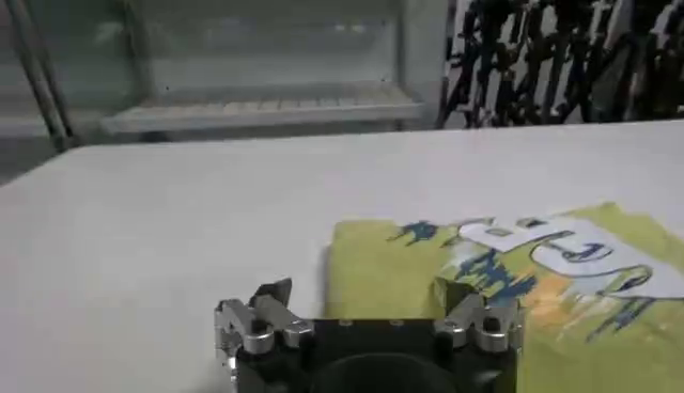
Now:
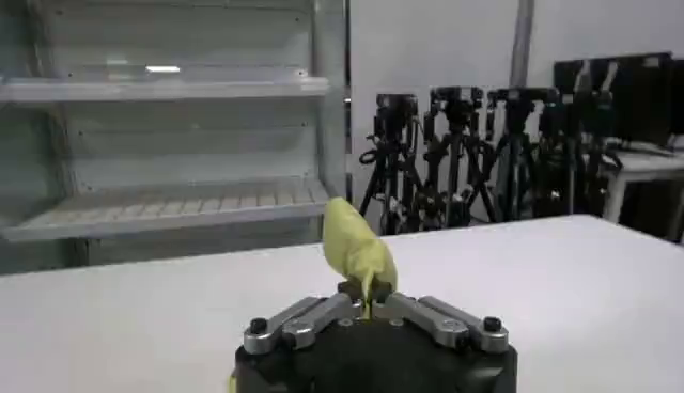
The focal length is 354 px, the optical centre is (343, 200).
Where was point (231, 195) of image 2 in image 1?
[306, 97]
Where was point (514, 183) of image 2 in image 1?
[629, 93]
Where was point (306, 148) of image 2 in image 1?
[384, 50]
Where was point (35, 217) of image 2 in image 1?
[124, 112]
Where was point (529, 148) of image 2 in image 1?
[654, 53]
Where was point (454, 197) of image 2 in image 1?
[550, 110]
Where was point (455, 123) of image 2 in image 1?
[566, 19]
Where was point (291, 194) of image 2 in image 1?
[369, 97]
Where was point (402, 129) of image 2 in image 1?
[502, 24]
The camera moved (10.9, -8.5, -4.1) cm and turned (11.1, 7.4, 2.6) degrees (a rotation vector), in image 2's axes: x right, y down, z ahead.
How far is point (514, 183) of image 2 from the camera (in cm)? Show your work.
Match in image 1: (629, 93)
Lens distortion: small
Corrected for the turn = (629, 93) rotated by (-11.1, -7.4, -2.6) degrees = (548, 160)
Shift in x = 548 − 514 = 34 px
Pixels from centre = 548 − 343 = 205 px
Depth = (focal length × move right − pixels from centre × move ahead) ÷ shift = (354 × 10.9 − 205 × (-4.1)) ÷ 34 = (3858.6 − (-840.5)) ÷ 34 = 4699.1 ÷ 34 = 138.2 cm
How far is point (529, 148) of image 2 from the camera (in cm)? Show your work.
Match in image 1: (654, 53)
Lens distortion: small
Corrected for the turn = (654, 53) rotated by (-11.1, -7.4, -2.6) degrees = (562, 127)
Shift in x = 562 − 529 = 33 px
Pixels from centre = 562 − 343 = 219 px
Depth = (focal length × move right − pixels from centre × move ahead) ÷ shift = (354 × 10.9 − 219 × (-4.1)) ÷ 33 = (3858.6 − (-897.9)) ÷ 33 = 4756.5 ÷ 33 = 144.1 cm
